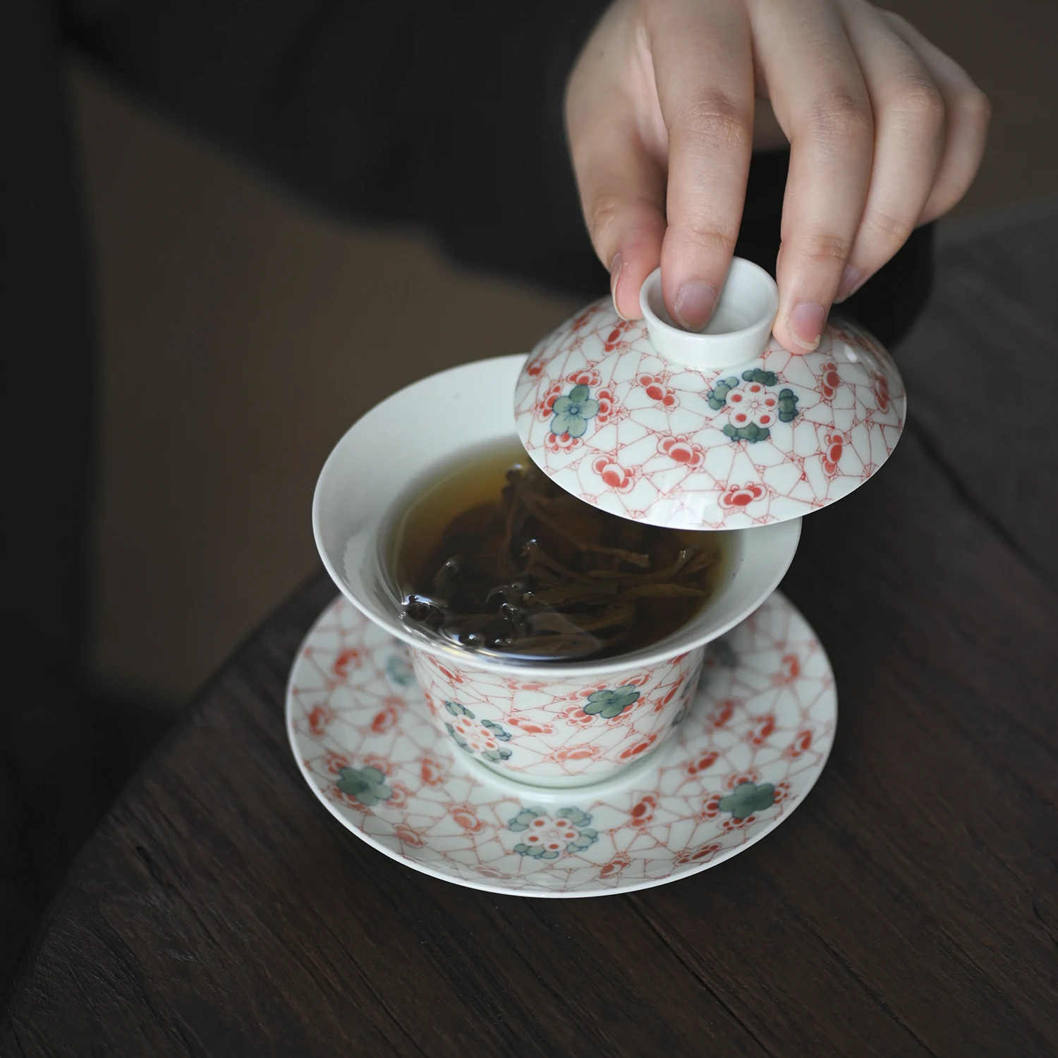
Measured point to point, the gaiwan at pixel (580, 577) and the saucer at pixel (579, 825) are 2 inches apart.
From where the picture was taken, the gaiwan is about 13 inches away.
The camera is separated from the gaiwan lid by 12 inches.
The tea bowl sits 13 inches from the camera.
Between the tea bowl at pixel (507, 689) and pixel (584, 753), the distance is 1 inch.
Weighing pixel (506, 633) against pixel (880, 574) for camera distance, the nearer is pixel (506, 633).
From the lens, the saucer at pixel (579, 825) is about 14 inches away.
